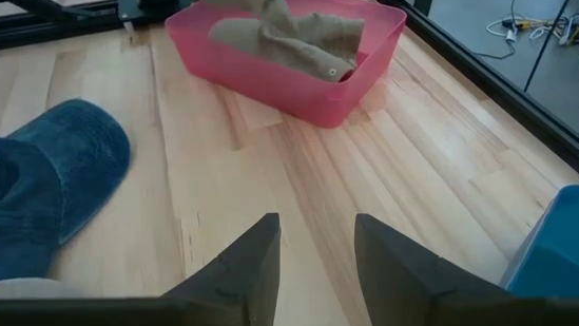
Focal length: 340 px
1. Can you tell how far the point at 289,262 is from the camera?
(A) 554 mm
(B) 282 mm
(B) 282 mm
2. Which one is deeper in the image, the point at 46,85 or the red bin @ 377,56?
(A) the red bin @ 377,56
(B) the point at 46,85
(B) the point at 46,85
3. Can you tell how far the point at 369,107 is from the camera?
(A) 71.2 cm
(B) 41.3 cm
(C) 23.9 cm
(B) 41.3 cm
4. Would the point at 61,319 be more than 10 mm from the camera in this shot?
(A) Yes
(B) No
(A) Yes
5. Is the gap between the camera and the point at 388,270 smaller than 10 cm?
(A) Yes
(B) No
(A) Yes
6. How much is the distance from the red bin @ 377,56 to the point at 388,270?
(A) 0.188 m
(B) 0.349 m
(B) 0.349 m
